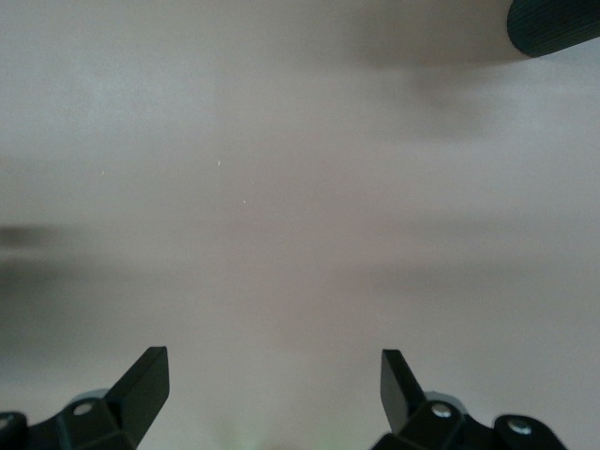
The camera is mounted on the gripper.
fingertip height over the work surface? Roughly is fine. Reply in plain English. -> To bring its tips level with the work surface, the hand must descend 394 mm.
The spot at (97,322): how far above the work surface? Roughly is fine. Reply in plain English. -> Measured up from the work surface, the spot at (97,322) is at 0 mm.
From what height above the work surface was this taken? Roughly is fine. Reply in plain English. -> The camera is 539 mm above the work surface.
